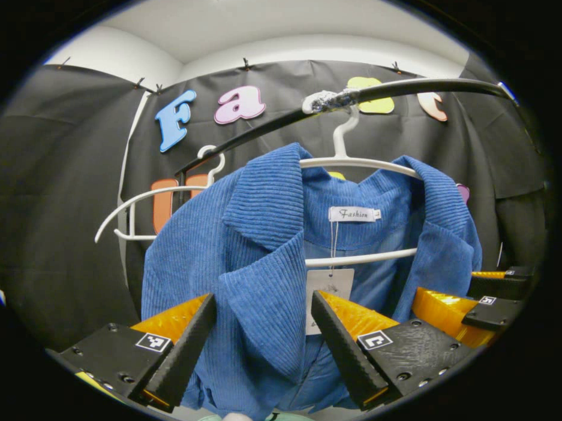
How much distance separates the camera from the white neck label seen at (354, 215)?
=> It's roughly 16.5 cm from the lens.
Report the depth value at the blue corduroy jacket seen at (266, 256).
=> 12.3 cm or so.
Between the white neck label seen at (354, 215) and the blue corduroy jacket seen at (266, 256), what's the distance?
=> Close to 9.2 cm.
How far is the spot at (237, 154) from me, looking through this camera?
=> 59.9 cm.
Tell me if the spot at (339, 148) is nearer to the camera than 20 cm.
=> Yep.
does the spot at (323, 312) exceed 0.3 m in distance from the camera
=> Nope.
